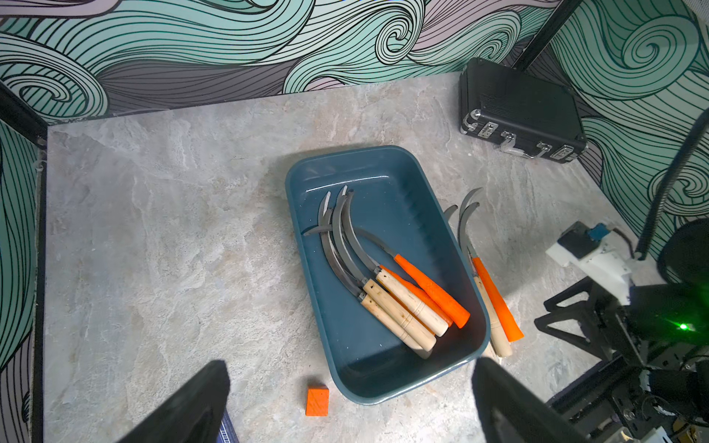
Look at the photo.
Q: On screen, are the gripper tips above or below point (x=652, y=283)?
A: below
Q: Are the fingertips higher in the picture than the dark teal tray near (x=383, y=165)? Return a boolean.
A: false
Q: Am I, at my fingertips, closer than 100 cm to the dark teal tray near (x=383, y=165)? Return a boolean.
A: true
